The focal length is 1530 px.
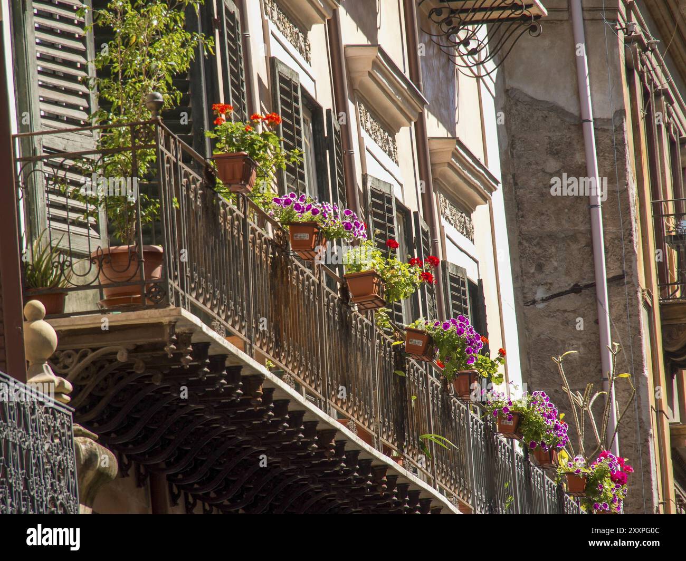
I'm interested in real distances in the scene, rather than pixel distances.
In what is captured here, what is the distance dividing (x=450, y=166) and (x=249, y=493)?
7.94 meters

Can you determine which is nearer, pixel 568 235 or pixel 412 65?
pixel 412 65

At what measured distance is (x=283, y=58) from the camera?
1277cm

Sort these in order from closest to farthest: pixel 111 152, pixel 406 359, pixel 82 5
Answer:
pixel 111 152 → pixel 82 5 → pixel 406 359

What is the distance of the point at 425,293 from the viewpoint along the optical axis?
1628cm

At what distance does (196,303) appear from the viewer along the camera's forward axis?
825 cm

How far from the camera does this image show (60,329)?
8.12 m

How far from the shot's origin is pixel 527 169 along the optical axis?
22344mm

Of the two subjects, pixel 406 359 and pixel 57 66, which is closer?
pixel 57 66

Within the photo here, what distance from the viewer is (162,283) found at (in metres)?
7.94

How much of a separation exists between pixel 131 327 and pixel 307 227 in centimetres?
223

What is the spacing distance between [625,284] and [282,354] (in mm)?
12930

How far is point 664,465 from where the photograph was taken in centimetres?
2259

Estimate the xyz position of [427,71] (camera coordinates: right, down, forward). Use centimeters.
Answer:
(100, -248, 1817)

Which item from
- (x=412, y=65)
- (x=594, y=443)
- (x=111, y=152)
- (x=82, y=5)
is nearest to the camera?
(x=111, y=152)

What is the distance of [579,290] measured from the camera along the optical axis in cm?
2197

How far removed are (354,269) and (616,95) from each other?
39.0 feet

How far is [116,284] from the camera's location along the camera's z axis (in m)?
7.98

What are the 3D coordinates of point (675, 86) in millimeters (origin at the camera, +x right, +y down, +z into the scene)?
(5998, -3496, 27641)

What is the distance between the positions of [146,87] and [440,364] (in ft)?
16.3

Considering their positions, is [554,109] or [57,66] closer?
[57,66]

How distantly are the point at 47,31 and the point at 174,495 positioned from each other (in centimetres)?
317

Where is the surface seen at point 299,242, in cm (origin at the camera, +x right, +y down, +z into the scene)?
(-28, -25, 999)
